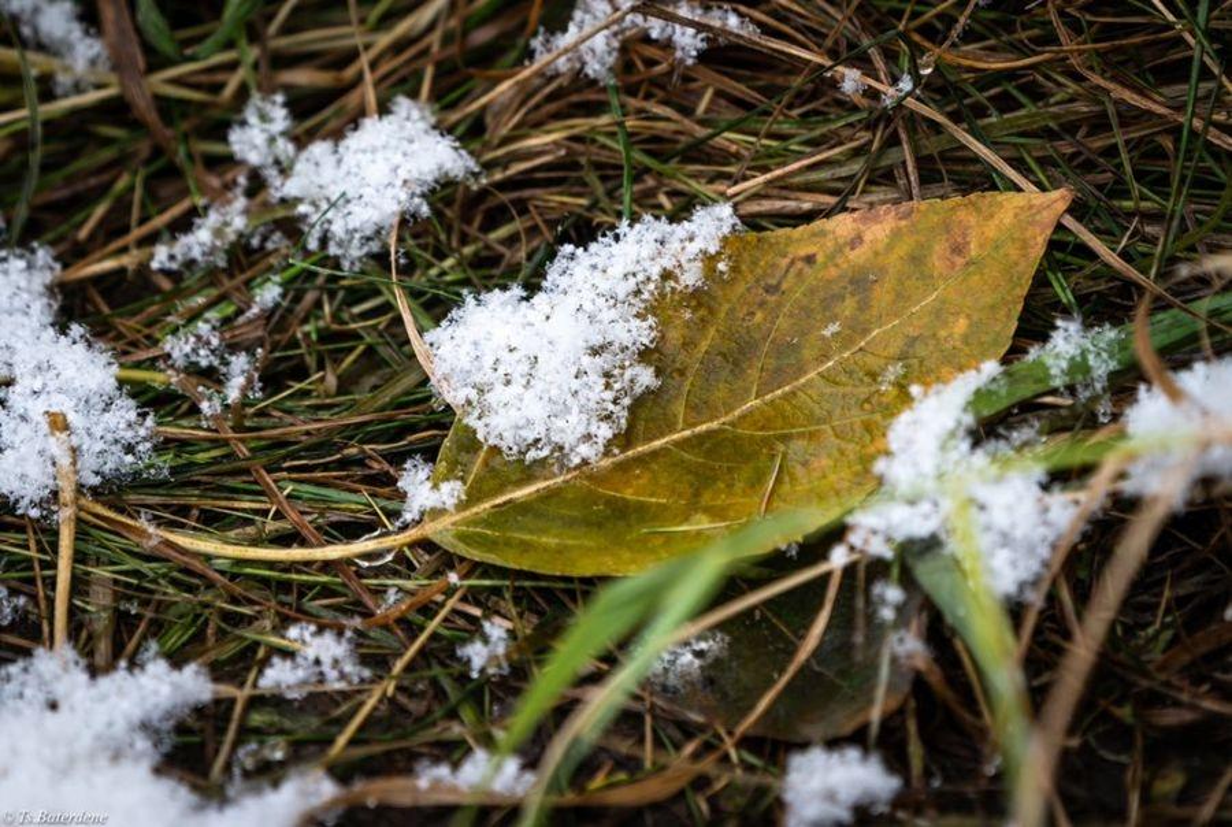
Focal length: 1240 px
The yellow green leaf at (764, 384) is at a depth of 0.115 m.
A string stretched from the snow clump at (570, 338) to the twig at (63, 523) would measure 0.052 m.
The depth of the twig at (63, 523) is 0.120 m.
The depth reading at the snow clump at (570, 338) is 0.118 m.
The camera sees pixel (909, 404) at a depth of 0.111 m.
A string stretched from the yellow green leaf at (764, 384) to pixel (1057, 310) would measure 0.030 m.
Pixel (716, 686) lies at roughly 0.110 m from the camera.
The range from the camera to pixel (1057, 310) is 0.120 m.
